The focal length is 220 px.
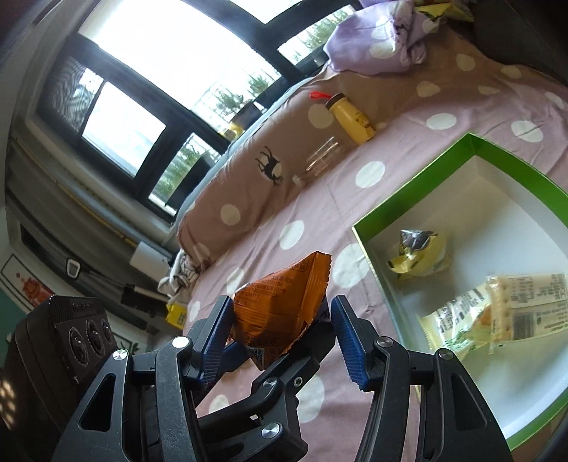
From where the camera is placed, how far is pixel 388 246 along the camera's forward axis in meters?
0.27

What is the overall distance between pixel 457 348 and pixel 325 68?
684 millimetres

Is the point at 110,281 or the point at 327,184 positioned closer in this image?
the point at 327,184

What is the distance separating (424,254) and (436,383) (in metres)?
0.15

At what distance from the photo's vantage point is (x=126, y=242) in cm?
118.6

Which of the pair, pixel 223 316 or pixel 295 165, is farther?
pixel 295 165

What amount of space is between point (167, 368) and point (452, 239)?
282 millimetres

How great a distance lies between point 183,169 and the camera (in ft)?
4.16

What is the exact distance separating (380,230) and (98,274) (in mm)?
1777

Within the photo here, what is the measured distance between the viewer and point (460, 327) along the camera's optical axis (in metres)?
0.13

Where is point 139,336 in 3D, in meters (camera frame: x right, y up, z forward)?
(-1.639, -1.062, 1.957)

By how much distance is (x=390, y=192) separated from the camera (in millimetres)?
316

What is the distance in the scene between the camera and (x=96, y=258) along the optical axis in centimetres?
117.0

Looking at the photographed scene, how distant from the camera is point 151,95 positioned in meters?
0.87

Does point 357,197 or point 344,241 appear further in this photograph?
point 357,197

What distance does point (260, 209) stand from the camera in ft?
2.14

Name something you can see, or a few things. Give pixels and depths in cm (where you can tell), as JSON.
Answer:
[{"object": "pale cracker packet", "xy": [497, 306]}, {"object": "box", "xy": [401, 192], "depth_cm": 21.7}, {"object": "yellow packet", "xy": [419, 252], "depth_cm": 17.6}]

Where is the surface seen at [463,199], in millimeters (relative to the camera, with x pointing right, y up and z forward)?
(234, 57, 207)
